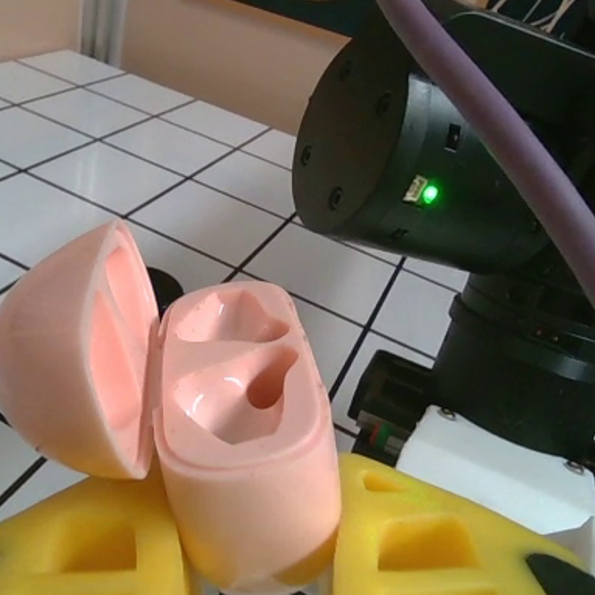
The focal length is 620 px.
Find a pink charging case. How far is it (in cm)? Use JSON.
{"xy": [98, 384], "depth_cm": 6.4}
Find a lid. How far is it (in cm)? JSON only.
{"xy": [75, 327], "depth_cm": 6.3}
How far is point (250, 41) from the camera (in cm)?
74.7
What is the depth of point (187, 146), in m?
0.613
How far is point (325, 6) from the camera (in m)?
0.696
